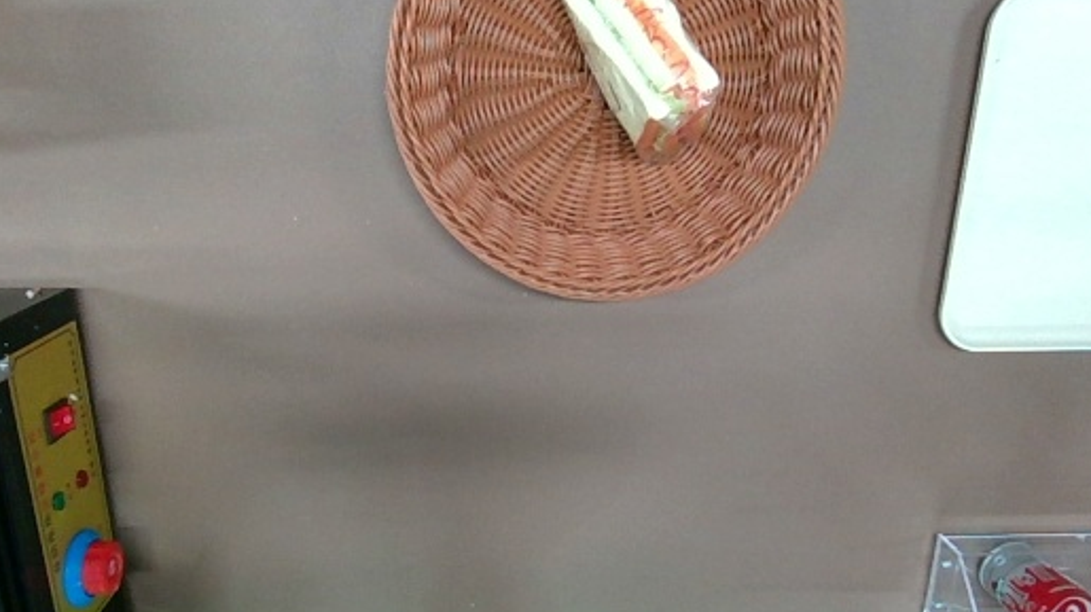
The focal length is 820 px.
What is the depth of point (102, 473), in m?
0.669
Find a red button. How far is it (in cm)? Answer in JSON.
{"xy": [62, 420], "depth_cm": 59.3}
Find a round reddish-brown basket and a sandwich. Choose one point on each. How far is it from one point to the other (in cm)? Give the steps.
Round reddish-brown basket: pixel (490, 134), depth ≈ 58.0 cm
Sandwich: pixel (634, 30), depth ≈ 48.1 cm
Difference across the image ≈ 9.3 cm
Depth difference = 58.0 − 48.1 = 9.9 cm
Total distance = √(difference across the image² + depth difference²) = √(9.3² + 9.9²) = 13.6 cm
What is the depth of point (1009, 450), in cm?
68.1
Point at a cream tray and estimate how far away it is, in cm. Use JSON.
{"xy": [1081, 174], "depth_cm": 60.7}
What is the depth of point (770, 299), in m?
0.636
